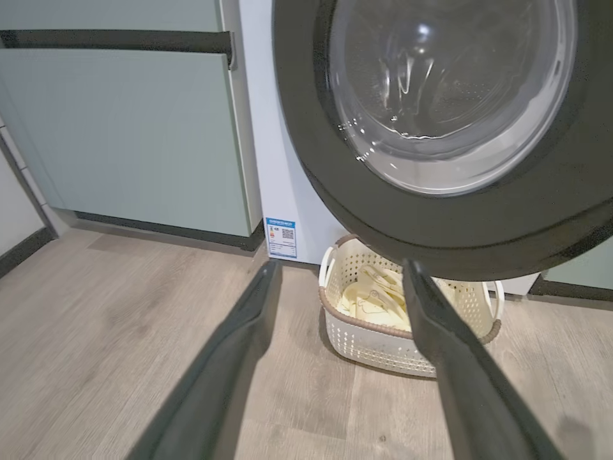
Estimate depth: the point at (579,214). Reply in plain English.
Looking through the camera, the point at (579,214) is about 23.5 cm away.

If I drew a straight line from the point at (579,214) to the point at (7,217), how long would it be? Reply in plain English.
The straight-line distance between the point at (579,214) and the point at (7,217) is 115.6 cm.

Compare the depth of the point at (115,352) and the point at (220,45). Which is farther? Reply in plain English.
Seen from the camera, of the point at (115,352) and the point at (220,45) the further one is the point at (115,352).

